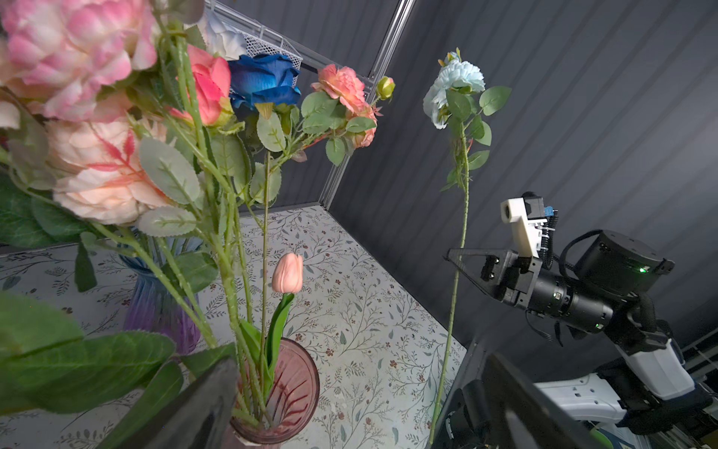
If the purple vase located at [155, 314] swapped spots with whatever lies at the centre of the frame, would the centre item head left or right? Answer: Left.
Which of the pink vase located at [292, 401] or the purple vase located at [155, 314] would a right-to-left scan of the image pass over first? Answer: The pink vase.
